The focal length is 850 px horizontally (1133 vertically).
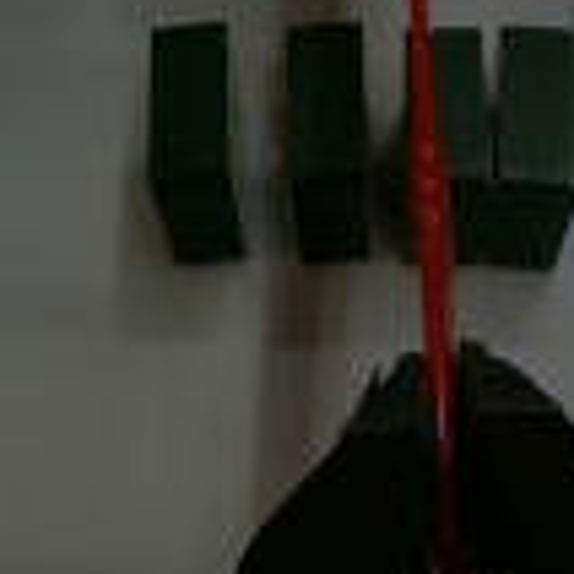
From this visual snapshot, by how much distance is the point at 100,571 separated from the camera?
0.650 ft

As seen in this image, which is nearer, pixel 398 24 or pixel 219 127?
pixel 219 127

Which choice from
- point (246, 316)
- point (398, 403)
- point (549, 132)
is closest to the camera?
point (398, 403)

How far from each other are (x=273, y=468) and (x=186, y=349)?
0.103 ft

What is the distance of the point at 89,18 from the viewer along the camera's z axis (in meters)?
0.24

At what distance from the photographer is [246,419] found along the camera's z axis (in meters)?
0.20

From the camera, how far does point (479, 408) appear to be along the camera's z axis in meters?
0.11

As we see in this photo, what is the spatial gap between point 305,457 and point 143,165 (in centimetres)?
7.3

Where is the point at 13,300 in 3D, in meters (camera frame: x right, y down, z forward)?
(-0.067, 0.003, 0.219)

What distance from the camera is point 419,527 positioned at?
0.290 ft

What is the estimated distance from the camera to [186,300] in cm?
21.5

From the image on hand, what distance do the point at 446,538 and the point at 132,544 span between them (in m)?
0.11

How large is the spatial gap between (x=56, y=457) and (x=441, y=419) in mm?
119

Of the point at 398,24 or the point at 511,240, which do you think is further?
the point at 398,24

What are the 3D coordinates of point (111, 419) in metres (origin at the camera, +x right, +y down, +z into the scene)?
(-0.041, 0.024, 0.208)

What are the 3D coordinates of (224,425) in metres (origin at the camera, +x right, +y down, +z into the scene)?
(-0.014, 0.025, 0.205)

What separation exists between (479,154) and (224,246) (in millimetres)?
65

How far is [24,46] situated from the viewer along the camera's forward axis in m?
0.24

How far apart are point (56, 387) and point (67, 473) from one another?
0.054 feet

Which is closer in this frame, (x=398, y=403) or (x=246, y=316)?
(x=398, y=403)

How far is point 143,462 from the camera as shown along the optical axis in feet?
0.67

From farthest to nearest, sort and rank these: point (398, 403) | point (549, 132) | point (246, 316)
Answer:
point (246, 316) > point (549, 132) > point (398, 403)

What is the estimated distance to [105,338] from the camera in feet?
0.70
